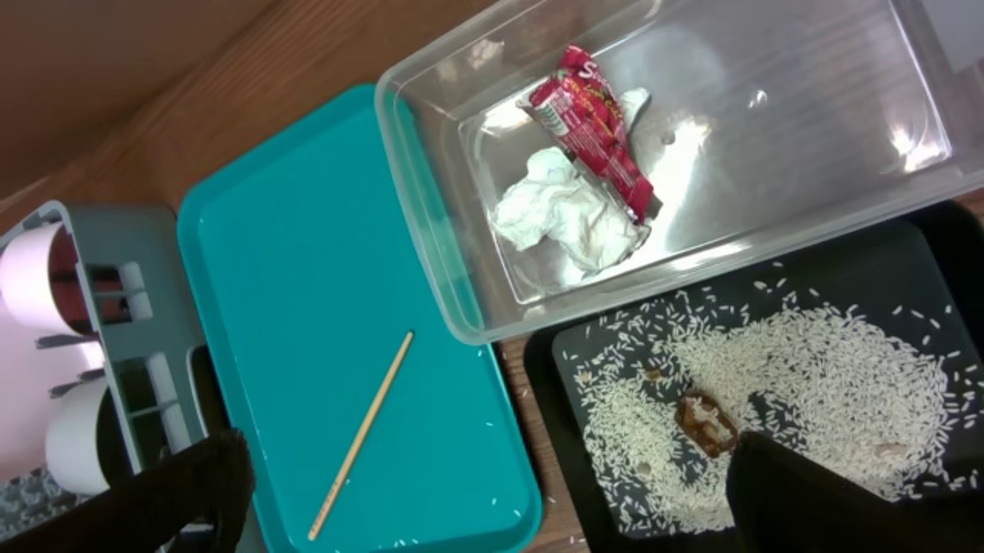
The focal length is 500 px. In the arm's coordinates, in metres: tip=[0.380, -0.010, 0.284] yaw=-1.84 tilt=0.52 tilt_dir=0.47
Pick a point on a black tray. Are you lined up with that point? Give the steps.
Black tray: pixel (947, 225)
Where the gripper would land: (631, 304)
Error right in the picture ≈ 0.177 m
Error up in the picture ≈ 0.056 m
Picture right, in the arm's axes = (cos(yaw), sin(yaw)) = (cos(-1.84), sin(-1.84)) = (-0.266, -0.964)
Picture up, in the arm's axes = (-sin(yaw), cos(yaw)) = (0.964, -0.266)
Move = error right · picture right + error up · picture up = 0.177 · (-0.266, -0.964) + 0.056 · (0.964, -0.266) = (0.007, -0.186) m
Goal = tip + move = (0.380, -0.010) + (0.007, -0.186) = (0.387, -0.196) m
Distance to move = √(0.007² + (-0.186)²) = 0.186 m
Lined up (within 0.02 m)? 0.186 ≥ 0.02, so no
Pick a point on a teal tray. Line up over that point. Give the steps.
Teal tray: pixel (312, 291)
Where the gripper would land: (631, 304)
Error right in the picture ≈ -0.294 m
Error up in the picture ≈ -0.002 m
Picture right, in the arm's axes = (cos(yaw), sin(yaw)) = (cos(-1.84), sin(-1.84)) = (-0.266, -0.964)
Picture up, in the arm's axes = (-sin(yaw), cos(yaw)) = (0.964, -0.266)
Move = error right · picture right + error up · picture up = -0.294 · (-0.266, -0.964) + (-0.002) · (0.964, -0.266) = (0.076, 0.284) m
Goal = tip + move = (0.380, -0.010) + (0.076, 0.284) = (0.456, 0.274) m
Distance to move = √(0.076² + 0.284²) = 0.294 m
Already lined up (within 0.02 m)? 0.294 ≥ 0.02, so no
